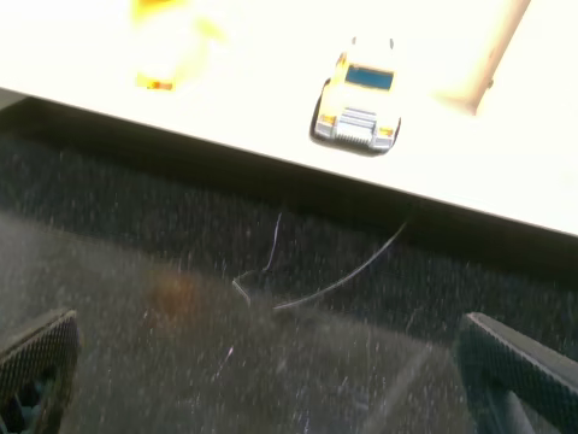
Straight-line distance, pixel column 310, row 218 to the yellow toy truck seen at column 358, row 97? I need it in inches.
5.5
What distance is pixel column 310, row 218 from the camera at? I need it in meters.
0.387
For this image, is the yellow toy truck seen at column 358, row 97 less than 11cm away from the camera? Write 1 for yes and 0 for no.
0
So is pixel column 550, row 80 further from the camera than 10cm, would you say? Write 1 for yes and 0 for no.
1
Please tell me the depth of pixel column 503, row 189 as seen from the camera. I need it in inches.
12.0
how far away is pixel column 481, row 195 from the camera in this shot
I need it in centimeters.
29.2
